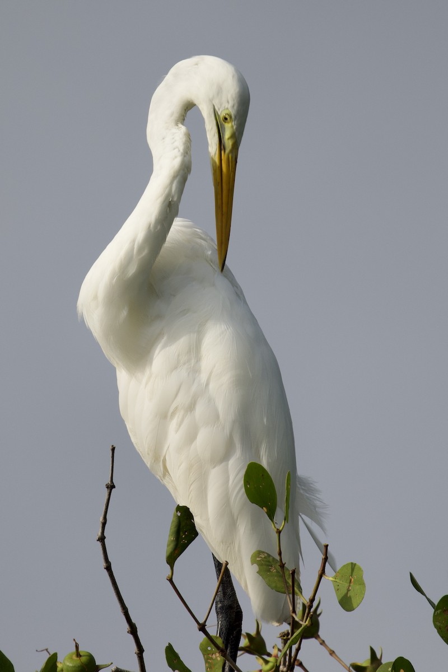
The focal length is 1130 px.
### How far into the scene is the great egret, counting from the camera? Measure in m.
Approximately 0.829 m.

